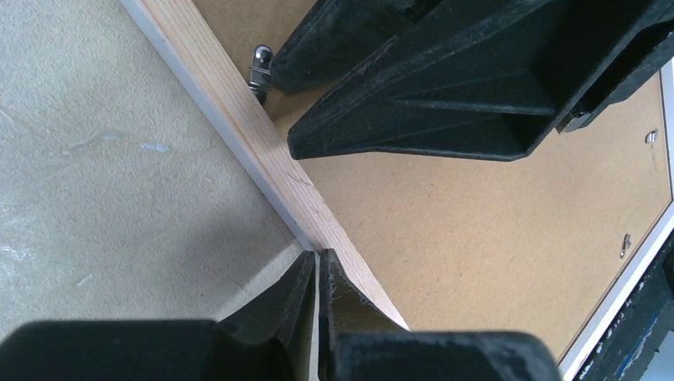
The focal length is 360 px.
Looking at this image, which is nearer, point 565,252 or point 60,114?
point 60,114

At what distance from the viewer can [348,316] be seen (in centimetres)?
7.9

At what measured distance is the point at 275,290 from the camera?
0.10m

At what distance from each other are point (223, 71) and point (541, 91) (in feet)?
0.32

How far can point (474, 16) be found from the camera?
0.257 feet

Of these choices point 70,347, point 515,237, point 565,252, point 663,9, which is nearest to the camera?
point 70,347

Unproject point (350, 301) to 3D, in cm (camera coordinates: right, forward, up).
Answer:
(0.3, 9.0, -2.8)

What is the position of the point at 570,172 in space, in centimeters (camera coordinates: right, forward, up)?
(16.6, 25.5, 1.3)

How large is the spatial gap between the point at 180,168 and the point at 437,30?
10.1cm

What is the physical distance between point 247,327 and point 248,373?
26 millimetres

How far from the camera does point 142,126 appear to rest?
127mm

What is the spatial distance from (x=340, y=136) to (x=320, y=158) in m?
0.04

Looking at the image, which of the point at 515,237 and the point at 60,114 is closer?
the point at 60,114

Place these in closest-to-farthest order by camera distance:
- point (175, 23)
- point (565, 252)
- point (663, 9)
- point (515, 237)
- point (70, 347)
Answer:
point (70, 347), point (663, 9), point (175, 23), point (515, 237), point (565, 252)

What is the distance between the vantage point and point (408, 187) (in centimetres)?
17.9

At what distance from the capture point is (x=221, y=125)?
5.08 inches

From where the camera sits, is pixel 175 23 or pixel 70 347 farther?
pixel 175 23

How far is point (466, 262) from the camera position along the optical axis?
0.21 metres

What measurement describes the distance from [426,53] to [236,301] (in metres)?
0.12

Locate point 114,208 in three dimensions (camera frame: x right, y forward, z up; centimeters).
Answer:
(-7.9, 12.6, -0.6)

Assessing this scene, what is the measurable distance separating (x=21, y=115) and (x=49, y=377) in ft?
0.38

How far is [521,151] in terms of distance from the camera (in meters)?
0.12

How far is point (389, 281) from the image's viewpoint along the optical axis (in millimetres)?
184
